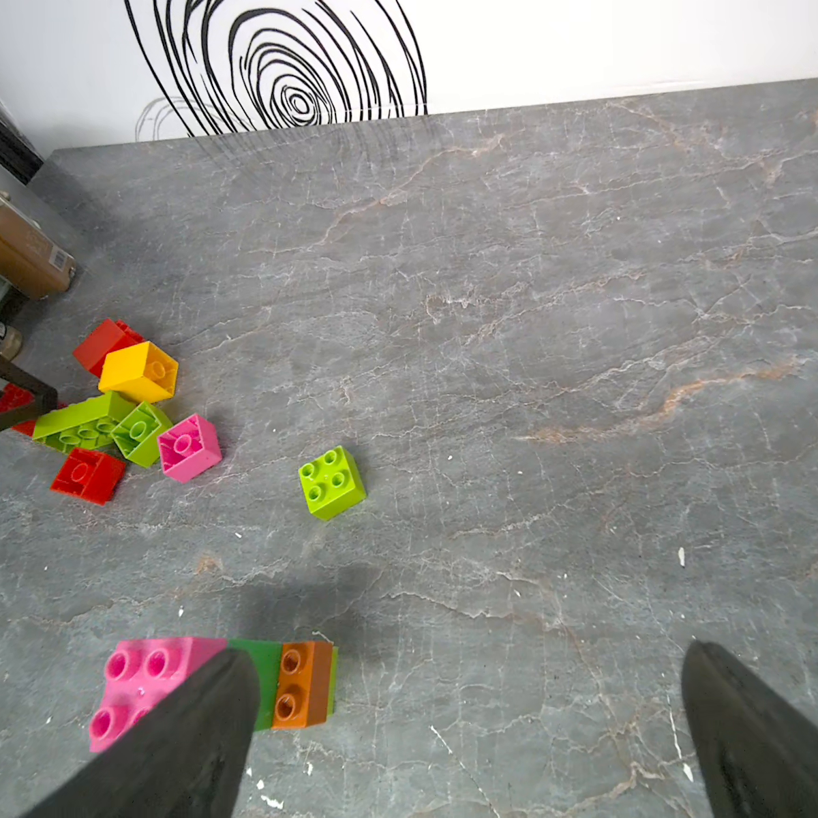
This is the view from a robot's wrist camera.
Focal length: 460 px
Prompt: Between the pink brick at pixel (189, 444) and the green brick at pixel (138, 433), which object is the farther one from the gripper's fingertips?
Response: The green brick

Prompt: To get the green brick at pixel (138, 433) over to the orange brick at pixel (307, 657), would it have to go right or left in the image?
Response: Right

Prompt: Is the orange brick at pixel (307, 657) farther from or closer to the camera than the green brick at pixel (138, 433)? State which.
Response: Closer

